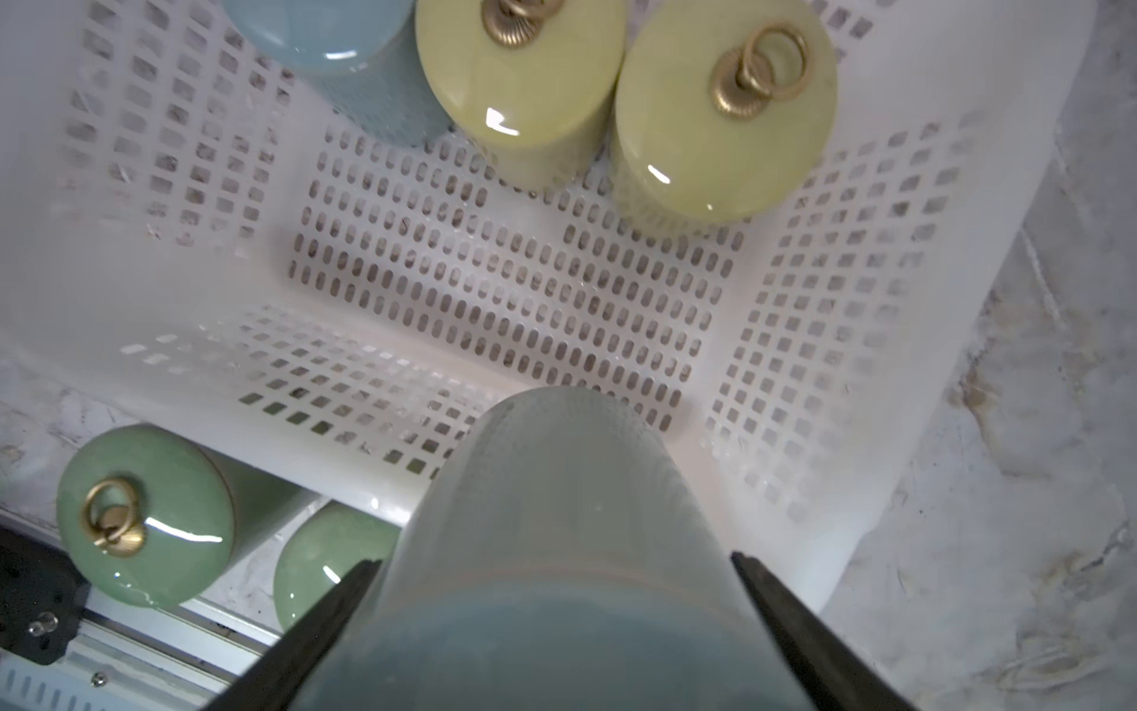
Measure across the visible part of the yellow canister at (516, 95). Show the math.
True size ≈ 6.5 cm
Edge pixels: (436, 95), (612, 95)
Size in pixels = 612 - 436 = 176 px
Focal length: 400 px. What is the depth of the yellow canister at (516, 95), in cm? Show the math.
Depth = focal length * true size / size in pixels = 400 * 6.5 / 176 = 14.8 cm
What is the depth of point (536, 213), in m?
0.24
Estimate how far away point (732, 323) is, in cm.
23.9
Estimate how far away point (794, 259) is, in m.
0.21
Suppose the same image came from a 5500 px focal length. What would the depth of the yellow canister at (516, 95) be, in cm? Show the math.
Depth = focal length * true size / size in pixels = 5500 * 6.5 / 176 = 203.1 cm
